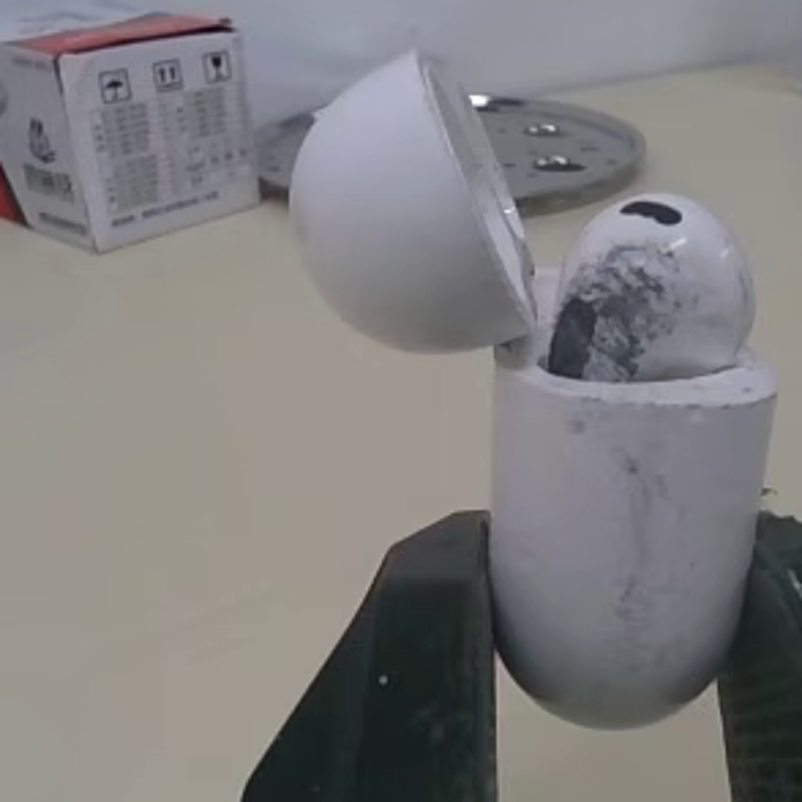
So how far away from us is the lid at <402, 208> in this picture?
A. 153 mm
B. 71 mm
B.
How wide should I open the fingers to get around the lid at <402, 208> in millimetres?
15 mm.
